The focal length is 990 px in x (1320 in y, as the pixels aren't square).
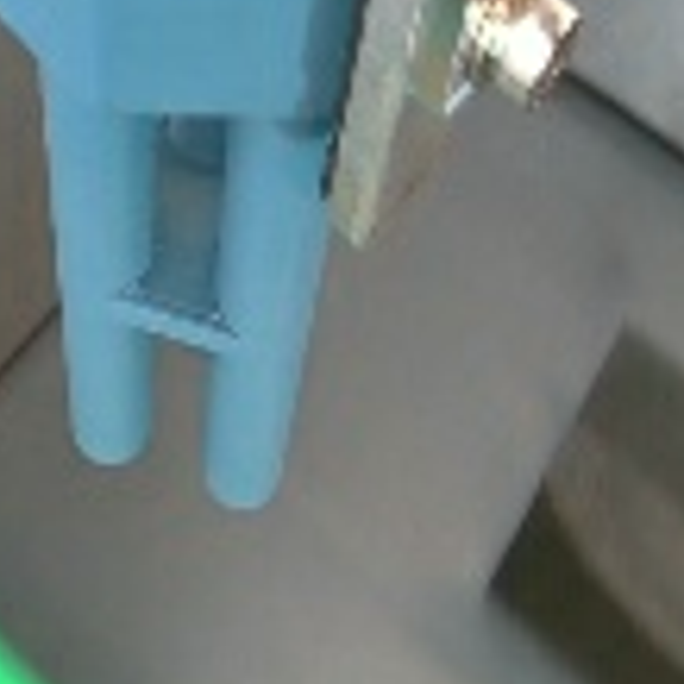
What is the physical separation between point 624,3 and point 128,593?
354 mm

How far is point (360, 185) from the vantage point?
0.139 m

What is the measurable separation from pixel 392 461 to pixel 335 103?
32.0cm

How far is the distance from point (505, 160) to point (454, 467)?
14.6 cm

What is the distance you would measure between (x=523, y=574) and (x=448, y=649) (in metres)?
0.041

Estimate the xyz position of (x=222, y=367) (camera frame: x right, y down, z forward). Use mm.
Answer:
(-25, 4, 204)

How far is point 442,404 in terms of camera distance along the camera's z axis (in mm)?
478

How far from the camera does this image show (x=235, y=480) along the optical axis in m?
0.227

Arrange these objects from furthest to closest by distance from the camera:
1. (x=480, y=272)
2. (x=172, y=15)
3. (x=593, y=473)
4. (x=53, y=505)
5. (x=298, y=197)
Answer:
(x=480, y=272) → (x=593, y=473) → (x=53, y=505) → (x=298, y=197) → (x=172, y=15)

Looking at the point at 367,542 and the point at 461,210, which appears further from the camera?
the point at 461,210

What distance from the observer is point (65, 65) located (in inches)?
5.80

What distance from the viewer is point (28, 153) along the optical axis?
0.438m

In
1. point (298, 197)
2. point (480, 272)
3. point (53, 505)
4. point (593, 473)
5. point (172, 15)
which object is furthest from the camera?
point (480, 272)

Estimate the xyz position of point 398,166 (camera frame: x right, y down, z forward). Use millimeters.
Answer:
(7, -18, 137)

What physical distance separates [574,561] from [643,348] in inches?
4.10

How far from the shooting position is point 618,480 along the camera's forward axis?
0.469 m

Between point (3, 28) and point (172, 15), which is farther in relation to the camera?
point (3, 28)

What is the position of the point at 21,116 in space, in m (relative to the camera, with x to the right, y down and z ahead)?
(-0.147, -0.078, 0.434)

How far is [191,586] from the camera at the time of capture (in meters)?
0.421

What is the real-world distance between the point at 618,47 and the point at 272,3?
46.1 cm

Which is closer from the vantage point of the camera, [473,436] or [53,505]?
[53,505]

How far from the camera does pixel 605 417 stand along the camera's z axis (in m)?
0.474

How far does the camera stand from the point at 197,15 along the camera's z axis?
137mm
